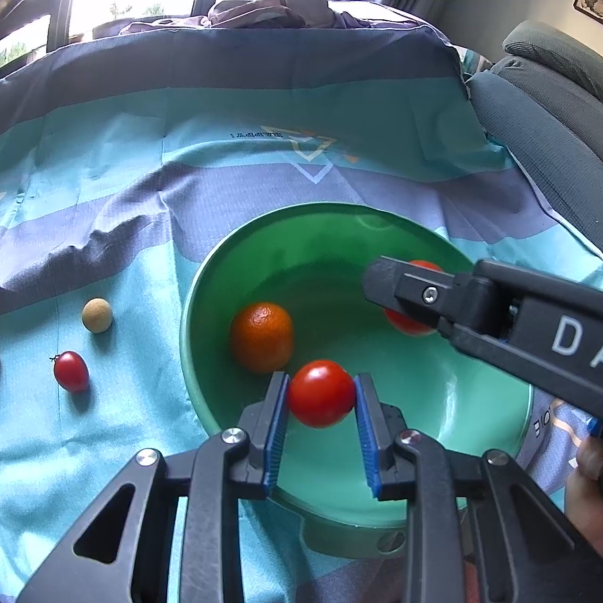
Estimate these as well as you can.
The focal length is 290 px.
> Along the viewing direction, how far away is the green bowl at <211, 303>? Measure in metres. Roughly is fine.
0.15 metres.
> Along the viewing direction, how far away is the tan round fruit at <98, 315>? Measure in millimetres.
164 millimetres.
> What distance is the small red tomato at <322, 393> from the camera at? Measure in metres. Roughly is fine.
0.11 metres.
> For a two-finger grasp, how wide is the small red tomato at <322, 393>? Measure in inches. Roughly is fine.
1 inch.
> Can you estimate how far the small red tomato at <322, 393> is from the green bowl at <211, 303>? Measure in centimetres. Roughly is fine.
8 centimetres.
